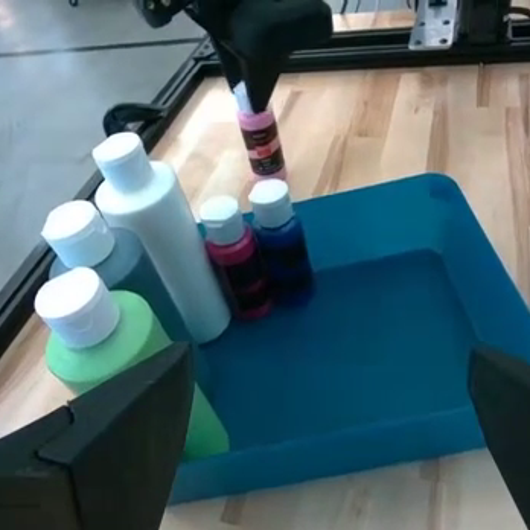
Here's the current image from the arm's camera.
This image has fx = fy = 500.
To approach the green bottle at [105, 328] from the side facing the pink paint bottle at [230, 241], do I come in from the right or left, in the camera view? right
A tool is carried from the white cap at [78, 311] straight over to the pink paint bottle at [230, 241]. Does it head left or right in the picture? right
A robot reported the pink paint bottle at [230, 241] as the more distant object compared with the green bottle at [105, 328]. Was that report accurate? yes
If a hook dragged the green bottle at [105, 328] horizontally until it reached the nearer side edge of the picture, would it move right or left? left
